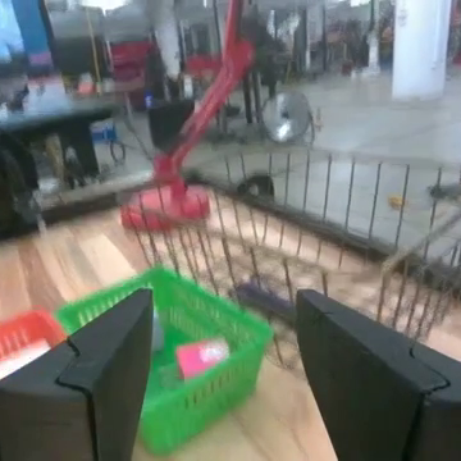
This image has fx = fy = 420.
**Question:** How far apart sideways are the gripper tips and the green basket at (186, 404), and in what direction in centimetres?
**Answer:** 1.0 centimeters left.

**Question:** How far ahead of your fingertips is the green basket at (186, 404), counting only the way the gripper faces in centimetres?
**Answer:** ~11.8 centimeters.

**Question:** How much up or down, in gripper terms, separates the jaws' aim from the green basket at (186, 404) in centimetres?
**Answer:** 14.2 centimeters down.

